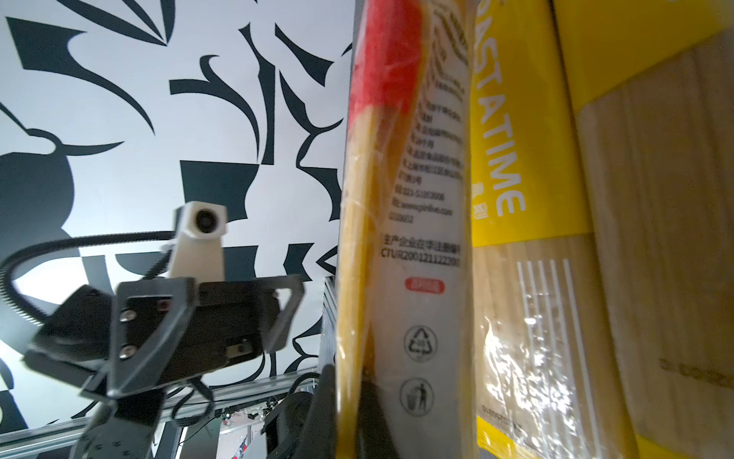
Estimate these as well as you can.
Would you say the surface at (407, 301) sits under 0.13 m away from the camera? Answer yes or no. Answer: Yes
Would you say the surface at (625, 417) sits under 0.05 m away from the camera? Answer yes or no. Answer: No
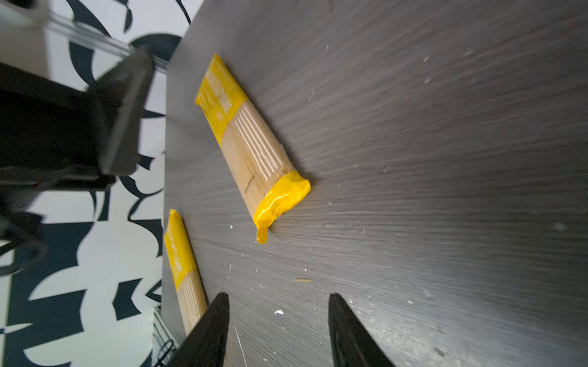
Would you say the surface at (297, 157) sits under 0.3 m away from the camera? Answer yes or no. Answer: Yes
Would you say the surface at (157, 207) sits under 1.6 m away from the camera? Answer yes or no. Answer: Yes
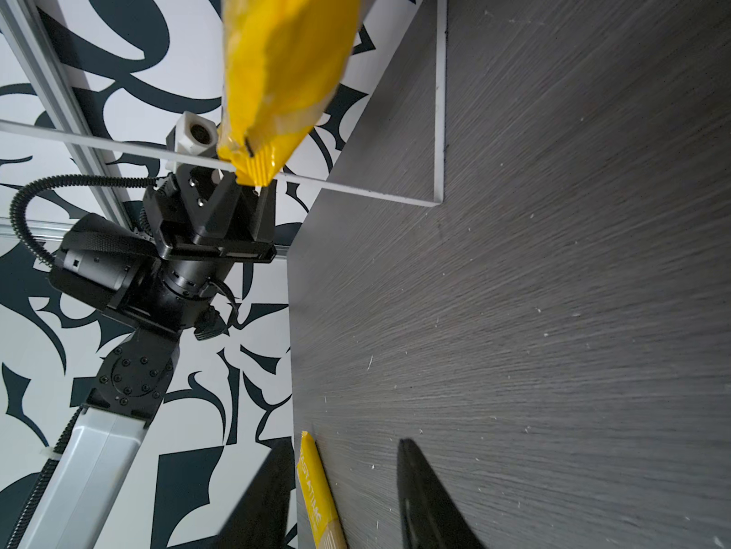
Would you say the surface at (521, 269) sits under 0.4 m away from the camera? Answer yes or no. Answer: Yes
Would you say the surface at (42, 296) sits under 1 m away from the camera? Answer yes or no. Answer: Yes
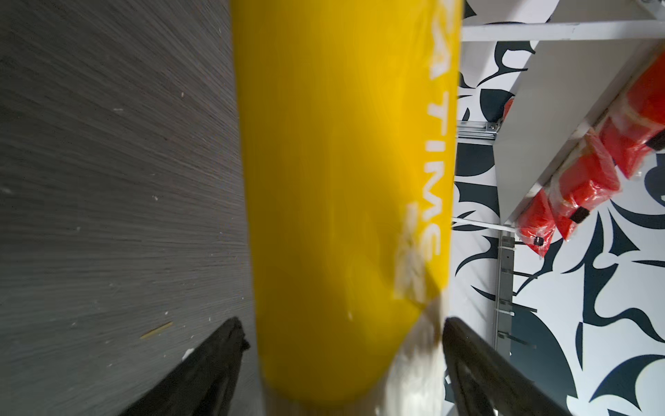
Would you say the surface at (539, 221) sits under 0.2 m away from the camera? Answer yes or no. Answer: No
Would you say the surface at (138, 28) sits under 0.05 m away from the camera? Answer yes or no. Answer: No
